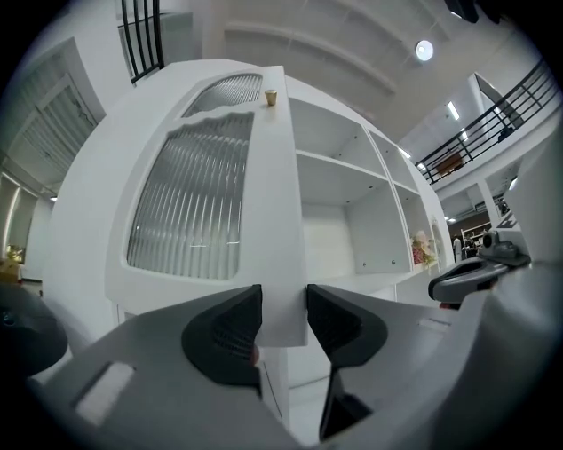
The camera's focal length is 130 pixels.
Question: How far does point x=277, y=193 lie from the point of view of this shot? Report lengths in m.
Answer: ~0.128 m

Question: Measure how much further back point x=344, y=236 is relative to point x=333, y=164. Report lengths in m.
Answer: ~0.215 m

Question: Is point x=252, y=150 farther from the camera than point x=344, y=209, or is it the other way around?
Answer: Point x=344, y=209

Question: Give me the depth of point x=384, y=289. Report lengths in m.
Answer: ~0.539 m

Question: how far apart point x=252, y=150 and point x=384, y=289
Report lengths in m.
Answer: ~0.798 m

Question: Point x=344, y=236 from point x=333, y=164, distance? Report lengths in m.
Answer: ~0.326 m

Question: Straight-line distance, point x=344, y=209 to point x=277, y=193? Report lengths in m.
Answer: ~0.528 m

